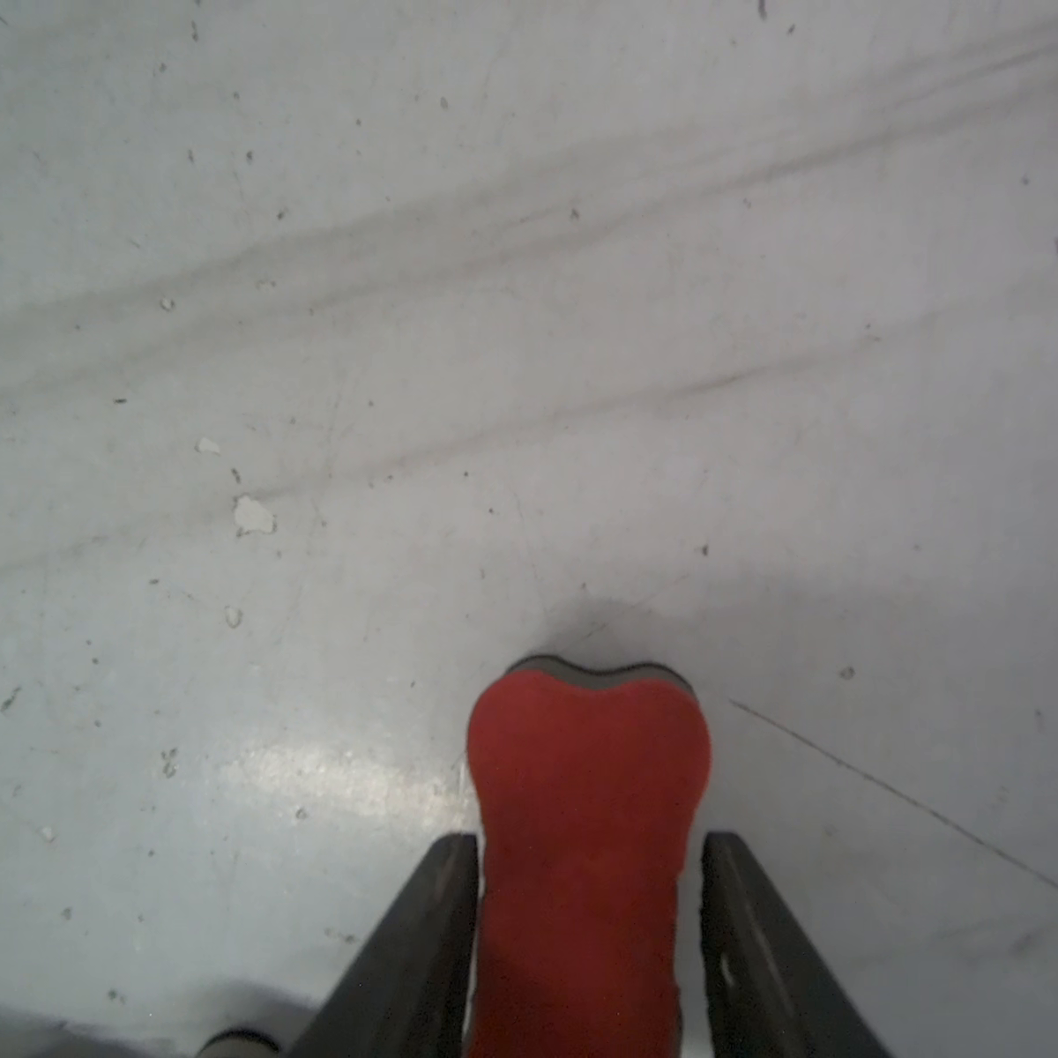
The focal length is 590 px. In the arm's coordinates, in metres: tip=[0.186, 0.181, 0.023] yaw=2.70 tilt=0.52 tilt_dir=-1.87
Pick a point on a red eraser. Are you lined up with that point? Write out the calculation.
Red eraser: at (588, 777)
Going straight down, the gripper lands at: (592, 867)
Error right in the picture ~ 0.000 m
Error up in the picture ~ 0.018 m
Picture right, in the arm's axes = (cos(yaw), sin(yaw)) = (cos(2.70), sin(2.70)) = (-0.904, 0.427)
Picture up, in the arm's axes = (-sin(yaw), cos(yaw)) = (-0.427, -0.904)
Move = error right * picture right + error up * picture up = 0.000 * (-0.904, 0.427) + 0.018 * (-0.427, -0.904) = (-0.008, -0.016) m
Goal = tip + move = (0.186, 0.181) + (-0.008, -0.016) = (0.178, 0.165) m
Distance to move = sqrt((-0.008)**2 + (-0.016)**2) = 0.018 m
Lined up (within 0.02 m)? 0.018 < 0.02, so yes
